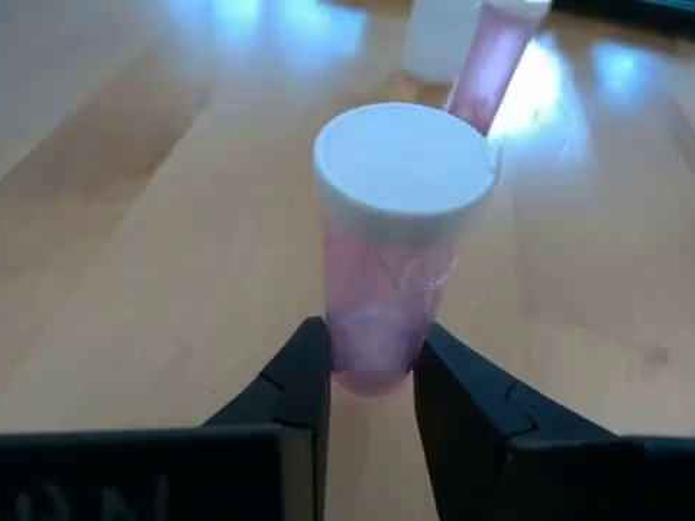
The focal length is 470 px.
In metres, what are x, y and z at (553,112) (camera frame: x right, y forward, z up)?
(0.111, 0.254, 0.080)

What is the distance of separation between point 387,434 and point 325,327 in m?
0.042

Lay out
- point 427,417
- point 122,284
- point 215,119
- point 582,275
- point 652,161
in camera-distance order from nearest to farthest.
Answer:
1. point 427,417
2. point 122,284
3. point 582,275
4. point 215,119
5. point 652,161

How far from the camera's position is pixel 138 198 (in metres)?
0.166

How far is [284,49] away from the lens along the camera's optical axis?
0.256 m

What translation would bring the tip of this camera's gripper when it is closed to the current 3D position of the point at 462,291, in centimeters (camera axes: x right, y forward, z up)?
(3.2, 5.0, 1.0)

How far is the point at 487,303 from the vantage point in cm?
15.8

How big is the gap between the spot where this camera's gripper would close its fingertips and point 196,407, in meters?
0.051

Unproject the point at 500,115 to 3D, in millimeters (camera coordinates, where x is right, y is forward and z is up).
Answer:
(79, 243, 75)

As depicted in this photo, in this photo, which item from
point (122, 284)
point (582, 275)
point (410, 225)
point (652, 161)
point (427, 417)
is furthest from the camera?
point (652, 161)

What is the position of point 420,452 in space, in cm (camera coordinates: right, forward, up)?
(1.9, 12.1, -5.0)

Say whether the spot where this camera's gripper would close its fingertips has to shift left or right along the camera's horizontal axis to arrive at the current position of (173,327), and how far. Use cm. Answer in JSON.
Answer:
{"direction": "left", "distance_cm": 5.8}

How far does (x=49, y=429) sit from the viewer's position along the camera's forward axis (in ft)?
0.362

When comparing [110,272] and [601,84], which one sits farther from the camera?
[601,84]

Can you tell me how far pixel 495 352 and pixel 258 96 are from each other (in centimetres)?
15.8

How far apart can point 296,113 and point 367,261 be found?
0.535ft

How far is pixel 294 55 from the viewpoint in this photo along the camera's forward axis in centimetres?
25.3

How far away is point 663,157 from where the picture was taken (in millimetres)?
240

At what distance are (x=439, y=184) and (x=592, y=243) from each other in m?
0.146

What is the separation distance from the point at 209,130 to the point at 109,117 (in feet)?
0.138

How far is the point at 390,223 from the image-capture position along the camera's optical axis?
0.211 ft

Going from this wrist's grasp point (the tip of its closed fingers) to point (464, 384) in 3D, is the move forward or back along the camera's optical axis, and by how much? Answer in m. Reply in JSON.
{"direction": "back", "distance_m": 0.036}

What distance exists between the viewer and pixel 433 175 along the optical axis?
0.068 meters

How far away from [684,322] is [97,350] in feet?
0.626

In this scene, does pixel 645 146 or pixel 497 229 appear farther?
pixel 645 146

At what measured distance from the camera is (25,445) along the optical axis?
3.4 cm

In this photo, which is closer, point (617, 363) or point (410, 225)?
point (410, 225)
